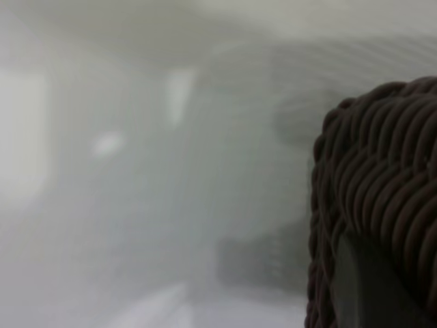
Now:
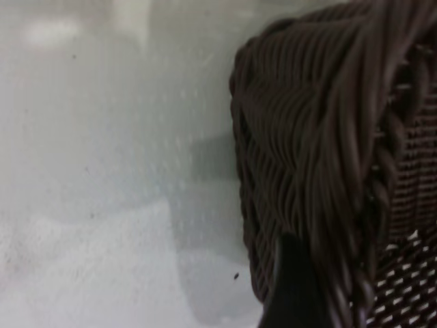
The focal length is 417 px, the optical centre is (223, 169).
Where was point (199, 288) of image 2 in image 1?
out of view
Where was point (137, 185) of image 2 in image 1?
[247, 222]
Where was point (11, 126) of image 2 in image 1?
[166, 144]
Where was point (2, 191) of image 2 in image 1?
[142, 199]
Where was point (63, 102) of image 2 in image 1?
[210, 133]
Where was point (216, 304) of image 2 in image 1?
out of view
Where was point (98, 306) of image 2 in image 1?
out of view
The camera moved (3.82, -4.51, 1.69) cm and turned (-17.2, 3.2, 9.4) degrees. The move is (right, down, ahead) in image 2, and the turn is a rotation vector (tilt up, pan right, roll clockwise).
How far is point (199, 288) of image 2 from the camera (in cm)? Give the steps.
Same point in image 1: out of view, so can't triangulate
Estimated depth: about 22.9 cm
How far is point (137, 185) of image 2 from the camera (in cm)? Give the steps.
Same point in image 1: (247, 222)
Lens distortion: small
Without the rotation = (247, 222) rotated by (17.2, -3.2, -9.4) degrees = (222, 94)
Disparity in y = 94 - 185 = -91 px
Pixels from centre = 94 - 169 = -75 px
Depth = (focal length * move down - pixels from centre * move ahead) / disparity = (417 * (-4.51) - (-75) * 1.69) / (-91) = (-1880.67 - (-126.75)) / (-91) = -1753.92 / (-91) = 19.3 cm
